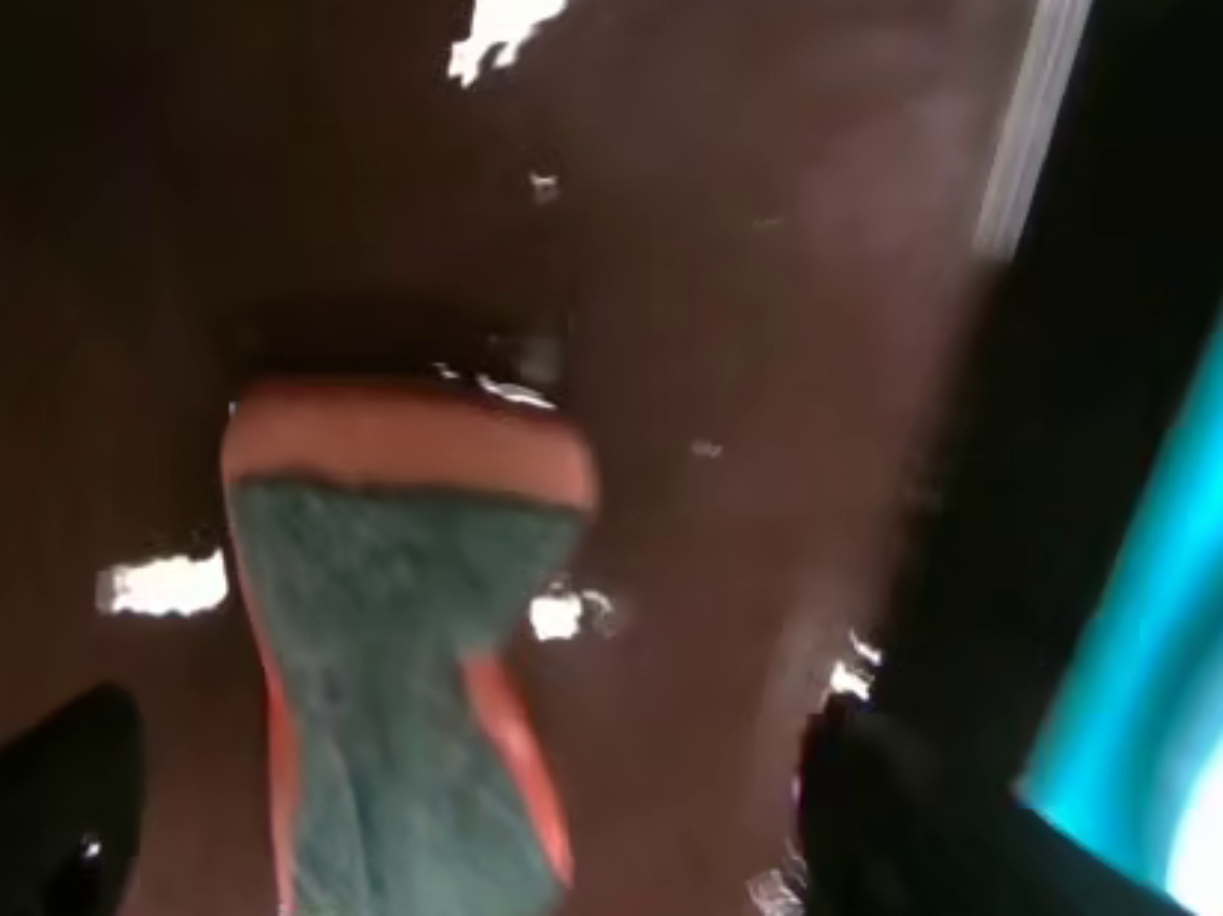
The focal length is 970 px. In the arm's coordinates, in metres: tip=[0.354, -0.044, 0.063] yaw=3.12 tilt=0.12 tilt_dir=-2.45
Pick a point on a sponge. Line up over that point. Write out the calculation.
Sponge: pixel (400, 614)
Going straight down, the gripper lands at: (443, 522)
Gap right in the image ≈ -0.006 m
Gap up in the image ≈ -0.014 m
Image right, in the arm's axes = (cos(yaw), sin(yaw)) = (cos(3.12), sin(3.12)) = (-1.000, 0.022)
Image up, in the arm's axes = (-sin(yaw), cos(yaw)) = (-0.022, -1.000)
Move = gap right × image right + gap up × image up = -0.006 × (-1.000, 0.022) + (-0.014) × (-0.022, -1.000) = (0.006, 0.014) m
Goal = tip + move = (0.354, -0.044) + (0.006, 0.014) = (0.360, -0.030) m
Distance to move = √(0.006² + 0.014²) = 0.015 m
Lined up already (within 0.02 m)? 0.015 < 0.02, so yes
